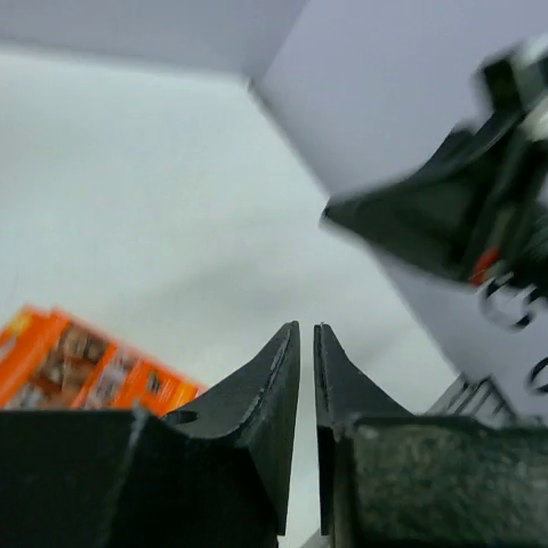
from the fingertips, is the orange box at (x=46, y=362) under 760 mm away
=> Yep
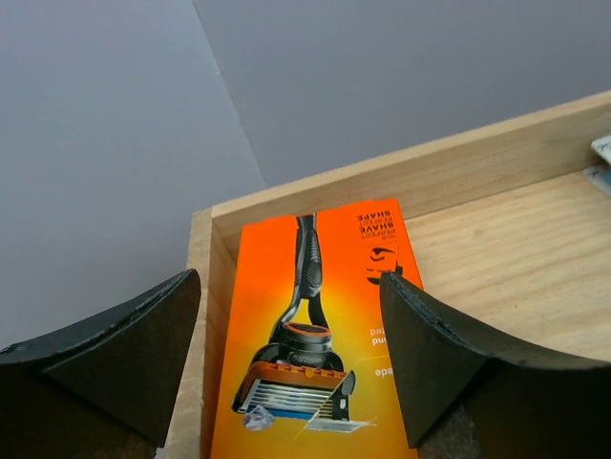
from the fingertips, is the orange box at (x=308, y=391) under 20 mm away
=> Nope
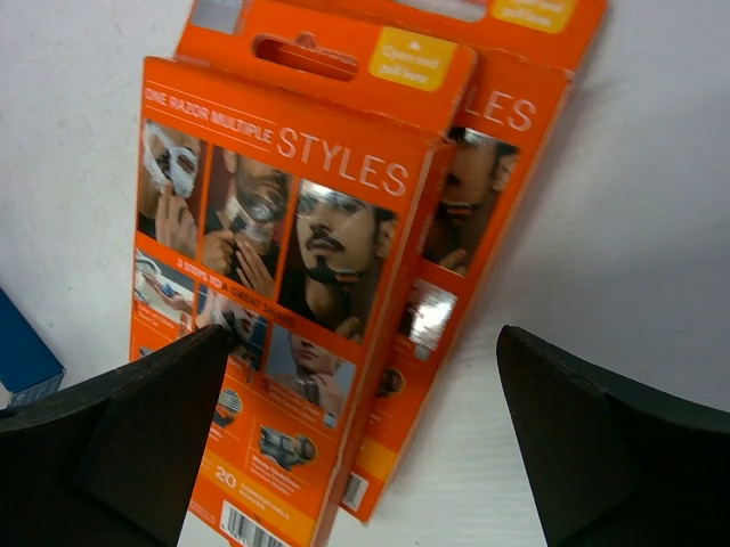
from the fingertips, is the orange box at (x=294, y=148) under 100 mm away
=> Yep
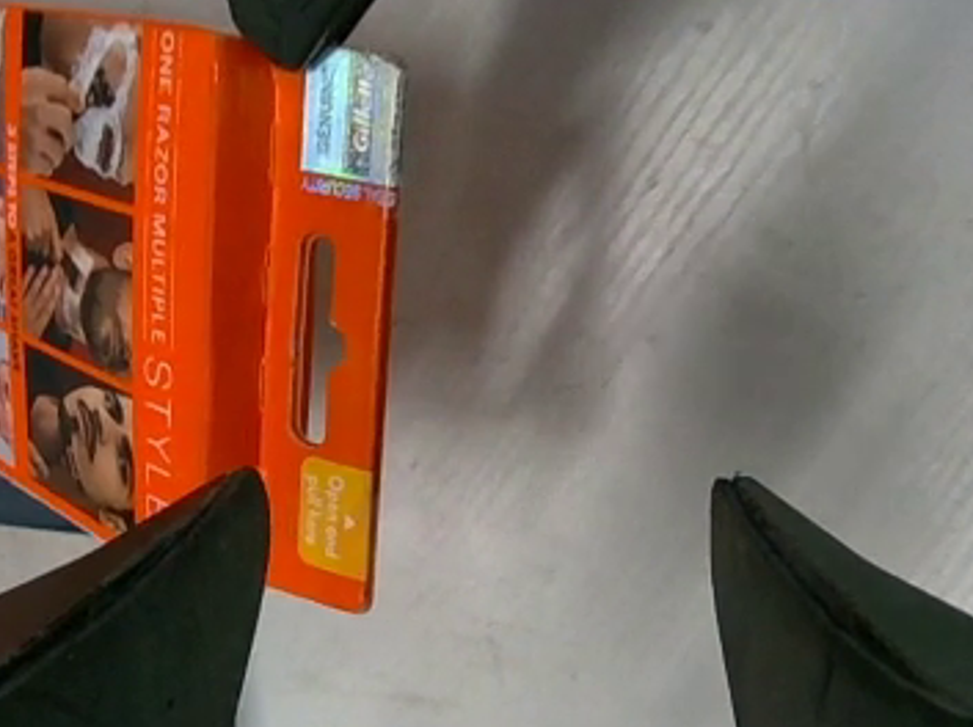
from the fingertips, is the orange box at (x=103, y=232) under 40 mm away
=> Nope
